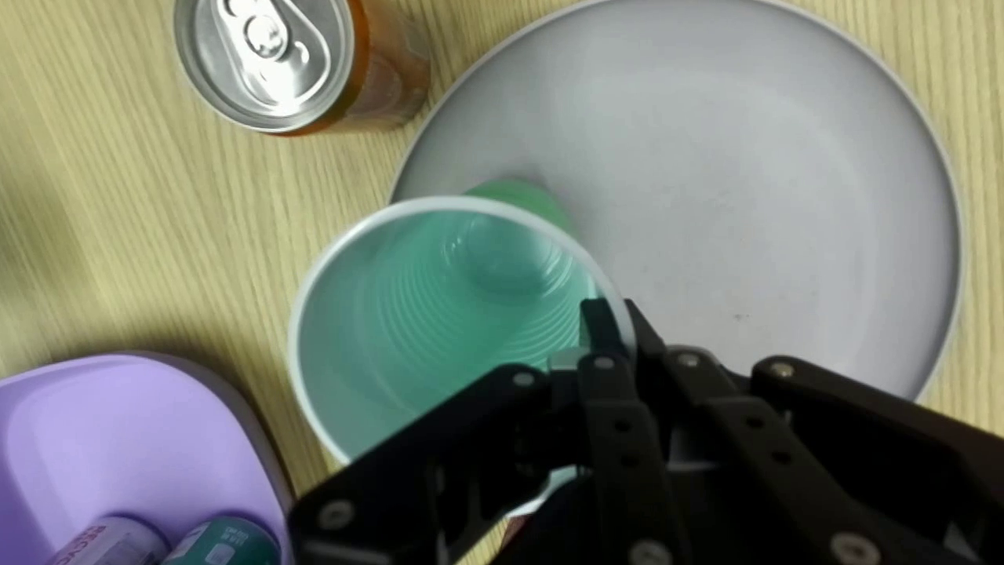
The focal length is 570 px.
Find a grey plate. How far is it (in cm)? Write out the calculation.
Location: (726, 142)
Opposite edges: (492, 50), (958, 291)
Apparent span = sqrt((958 - 492)^2 + (291 - 50)^2) = 525 px
Actual span ≈ 23.4 cm
Distance from the camera = focal length * actual span / apparent span = 570 * 23.4 / 525 = 25.4 cm
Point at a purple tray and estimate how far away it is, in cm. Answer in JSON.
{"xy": [134, 440], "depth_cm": 32.2}
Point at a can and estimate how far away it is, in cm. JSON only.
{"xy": [301, 65], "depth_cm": 16.5}
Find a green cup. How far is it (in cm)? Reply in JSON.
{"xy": [444, 291], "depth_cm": 24.1}
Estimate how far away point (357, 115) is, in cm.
19.2
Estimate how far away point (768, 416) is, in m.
0.097
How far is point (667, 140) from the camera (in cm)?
26.0
